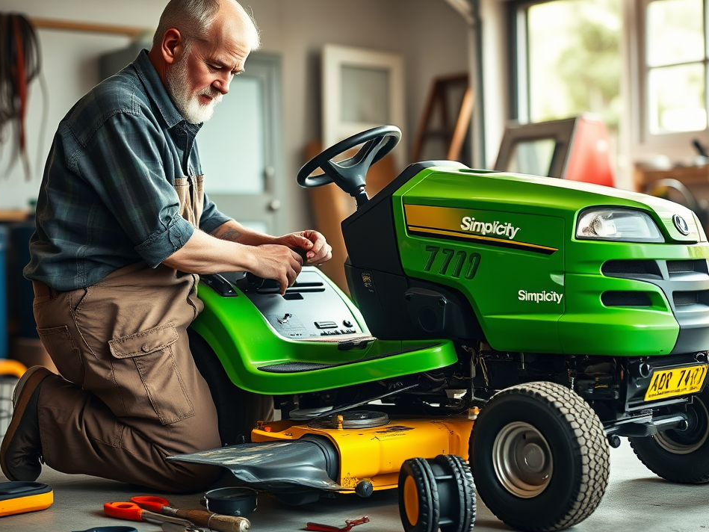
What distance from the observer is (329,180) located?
2.51 m

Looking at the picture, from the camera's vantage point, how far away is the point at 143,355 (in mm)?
2413

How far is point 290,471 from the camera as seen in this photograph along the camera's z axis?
2051mm

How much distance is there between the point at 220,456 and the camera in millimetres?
2143

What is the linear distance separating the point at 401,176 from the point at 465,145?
503 cm

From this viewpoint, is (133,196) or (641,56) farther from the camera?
(641,56)

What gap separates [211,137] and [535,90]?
2.63 m

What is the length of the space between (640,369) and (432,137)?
556cm

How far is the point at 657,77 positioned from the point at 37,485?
4.97 m

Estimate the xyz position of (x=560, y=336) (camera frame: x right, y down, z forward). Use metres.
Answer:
(0.44, 0.15, 2.00)

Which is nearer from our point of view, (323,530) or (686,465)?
(323,530)

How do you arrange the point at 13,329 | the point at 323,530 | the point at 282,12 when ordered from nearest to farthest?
the point at 323,530 → the point at 13,329 → the point at 282,12

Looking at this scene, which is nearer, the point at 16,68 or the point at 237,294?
the point at 237,294

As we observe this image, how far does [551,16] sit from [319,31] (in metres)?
3.43

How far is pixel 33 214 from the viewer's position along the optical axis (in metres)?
5.73

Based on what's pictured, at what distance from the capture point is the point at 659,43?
6.07 m

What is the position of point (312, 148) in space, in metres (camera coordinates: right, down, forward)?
(-0.32, -0.90, 7.25)

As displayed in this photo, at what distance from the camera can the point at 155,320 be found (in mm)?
2446

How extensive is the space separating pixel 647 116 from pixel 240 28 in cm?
425

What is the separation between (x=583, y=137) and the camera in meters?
5.41

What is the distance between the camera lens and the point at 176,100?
2.53 meters

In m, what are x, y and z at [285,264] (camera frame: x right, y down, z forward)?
(-0.18, 0.00, 2.50)

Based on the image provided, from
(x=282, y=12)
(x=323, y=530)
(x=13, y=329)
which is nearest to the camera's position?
(x=323, y=530)
